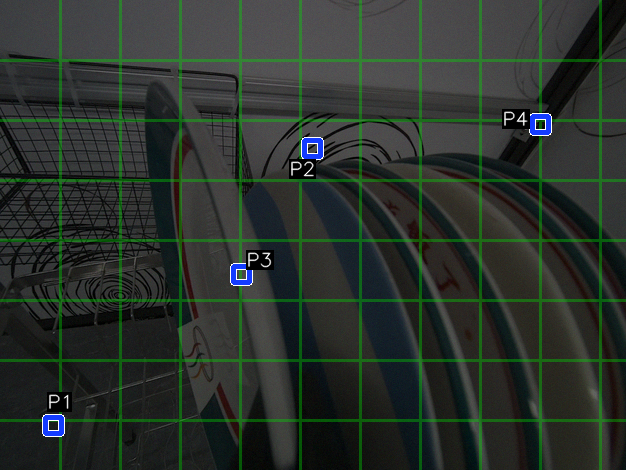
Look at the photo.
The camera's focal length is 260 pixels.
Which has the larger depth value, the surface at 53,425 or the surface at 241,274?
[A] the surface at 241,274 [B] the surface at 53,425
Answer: [B]
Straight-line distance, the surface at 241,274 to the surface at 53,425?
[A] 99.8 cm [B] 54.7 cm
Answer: [B]
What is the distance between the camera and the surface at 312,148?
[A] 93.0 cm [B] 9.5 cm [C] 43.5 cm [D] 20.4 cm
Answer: [C]
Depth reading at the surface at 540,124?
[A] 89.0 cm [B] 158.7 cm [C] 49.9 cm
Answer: [C]
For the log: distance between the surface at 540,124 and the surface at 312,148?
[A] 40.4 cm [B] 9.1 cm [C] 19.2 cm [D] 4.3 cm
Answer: [A]
